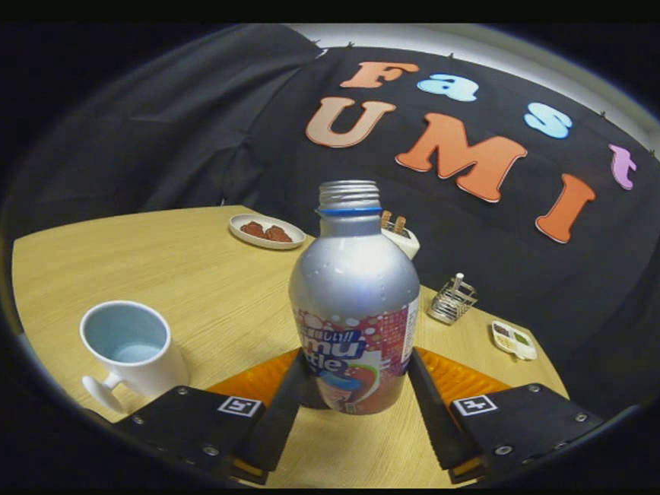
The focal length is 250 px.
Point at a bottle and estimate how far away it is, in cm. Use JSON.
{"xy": [353, 291], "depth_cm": 10.3}
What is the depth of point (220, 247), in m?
0.49
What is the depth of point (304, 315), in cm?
11.3
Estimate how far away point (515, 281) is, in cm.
68.2
